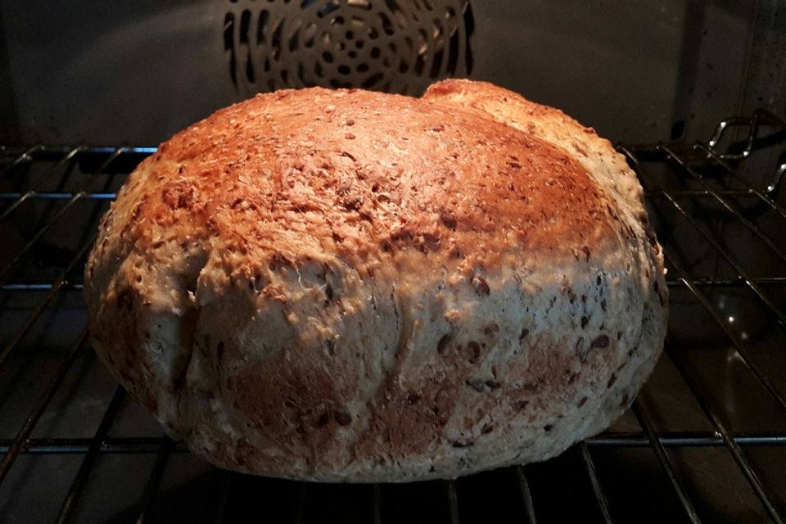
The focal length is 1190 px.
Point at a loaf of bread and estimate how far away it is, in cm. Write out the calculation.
Location: (379, 285)
Opposite edges: (84, 289), (661, 281)
Size in the image = √((661 − 84)² + (289 − 281)²) = 577 px
Real size ≈ 24.0 cm
Distance = focal length × real size ÷ size in the image = 1190 × 24.0 ÷ 577 = 49.5 cm
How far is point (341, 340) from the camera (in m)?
0.477
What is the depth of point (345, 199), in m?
0.494
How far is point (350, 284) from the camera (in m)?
0.479
